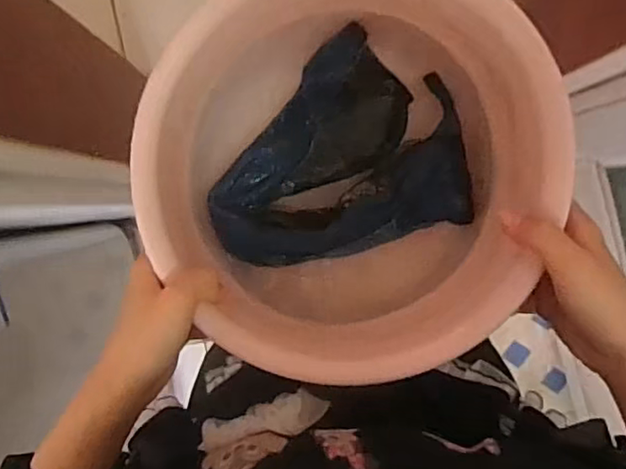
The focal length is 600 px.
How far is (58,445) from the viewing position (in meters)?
0.32

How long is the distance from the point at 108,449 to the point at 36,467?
0.134 ft

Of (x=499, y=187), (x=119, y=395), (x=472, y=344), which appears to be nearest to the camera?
(x=119, y=395)

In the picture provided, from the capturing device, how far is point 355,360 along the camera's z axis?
1.233ft

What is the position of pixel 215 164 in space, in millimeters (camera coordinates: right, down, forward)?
(-74, -51, 445)

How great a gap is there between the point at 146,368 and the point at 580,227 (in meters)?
0.27

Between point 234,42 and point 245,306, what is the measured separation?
0.568ft

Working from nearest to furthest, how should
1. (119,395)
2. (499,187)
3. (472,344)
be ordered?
(119,395), (472,344), (499,187)

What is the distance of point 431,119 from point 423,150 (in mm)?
24

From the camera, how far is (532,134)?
381 mm

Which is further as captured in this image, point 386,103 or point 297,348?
point 386,103

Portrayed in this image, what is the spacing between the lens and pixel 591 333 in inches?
13.66

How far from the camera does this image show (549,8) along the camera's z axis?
3.479 ft

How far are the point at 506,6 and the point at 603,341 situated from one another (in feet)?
0.64

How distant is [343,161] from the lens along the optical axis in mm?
423

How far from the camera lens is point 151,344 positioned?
0.33 metres

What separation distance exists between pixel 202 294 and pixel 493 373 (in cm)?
26.6

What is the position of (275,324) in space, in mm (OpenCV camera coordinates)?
(-26, 62, 398)

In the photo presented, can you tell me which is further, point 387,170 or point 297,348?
point 387,170

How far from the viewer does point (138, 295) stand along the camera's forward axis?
34.9 centimetres

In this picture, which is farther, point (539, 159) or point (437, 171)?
point (437, 171)

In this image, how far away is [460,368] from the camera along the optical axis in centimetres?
50.0

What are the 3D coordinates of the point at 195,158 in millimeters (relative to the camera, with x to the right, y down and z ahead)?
(-85, -53, 423)
